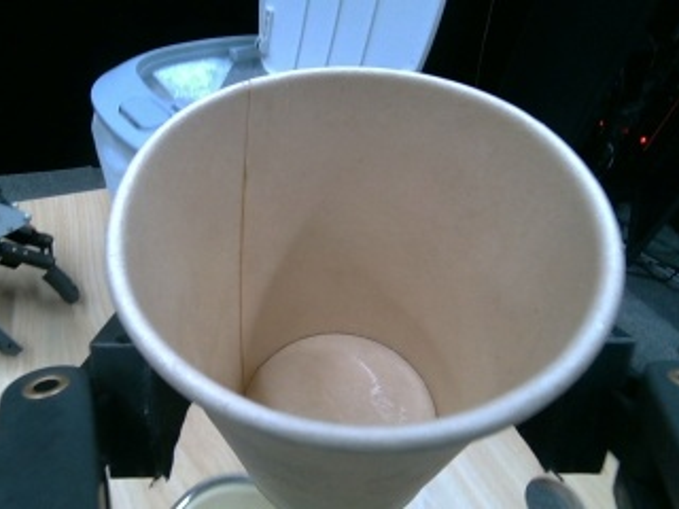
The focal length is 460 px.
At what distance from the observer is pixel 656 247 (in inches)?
73.06

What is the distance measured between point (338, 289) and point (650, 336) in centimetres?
168.2

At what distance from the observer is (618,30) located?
136.1 cm

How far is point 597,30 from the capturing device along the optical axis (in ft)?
4.577

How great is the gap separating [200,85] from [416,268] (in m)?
0.293

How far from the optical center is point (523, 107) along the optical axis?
5.351 feet

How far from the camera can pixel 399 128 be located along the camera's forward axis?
93 millimetres

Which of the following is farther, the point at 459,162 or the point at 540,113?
the point at 540,113

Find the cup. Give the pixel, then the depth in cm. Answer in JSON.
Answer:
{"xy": [355, 287], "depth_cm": 14.3}

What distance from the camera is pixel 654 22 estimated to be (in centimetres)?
167.3

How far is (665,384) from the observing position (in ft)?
0.223

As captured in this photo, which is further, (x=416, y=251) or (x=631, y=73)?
(x=631, y=73)

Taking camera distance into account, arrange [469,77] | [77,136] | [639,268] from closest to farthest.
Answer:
1. [77,136]
2. [469,77]
3. [639,268]

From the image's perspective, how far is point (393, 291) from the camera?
0.446 ft

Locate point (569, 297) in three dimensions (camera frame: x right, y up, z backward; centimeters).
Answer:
(3.3, -0.6, -7.1)

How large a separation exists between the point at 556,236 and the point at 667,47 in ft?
6.861

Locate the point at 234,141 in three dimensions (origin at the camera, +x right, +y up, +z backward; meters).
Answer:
(-0.020, 0.022, -0.086)

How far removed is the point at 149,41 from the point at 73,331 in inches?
47.72
